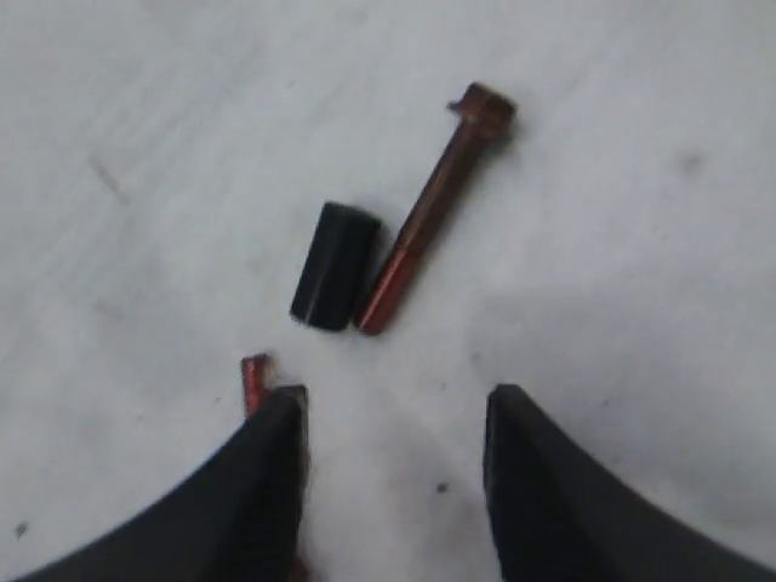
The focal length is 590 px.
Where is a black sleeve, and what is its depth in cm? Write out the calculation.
Location: (334, 279)
Edges: (319, 329), (357, 209)
Size in the image = √((357 - 319)² + (329 - 209)²) = 126 px
Actual size ≈ 3.6 cm
Depth = focal length × actual size / size in the image = 590 × 3.6 / 126 = 16.9 cm
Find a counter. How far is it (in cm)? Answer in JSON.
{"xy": [629, 182], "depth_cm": 15.9}
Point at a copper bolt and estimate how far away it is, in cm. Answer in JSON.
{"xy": [437, 206], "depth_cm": 16.3}
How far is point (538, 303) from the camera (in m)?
0.167
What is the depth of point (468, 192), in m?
0.170
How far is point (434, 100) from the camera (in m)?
0.171
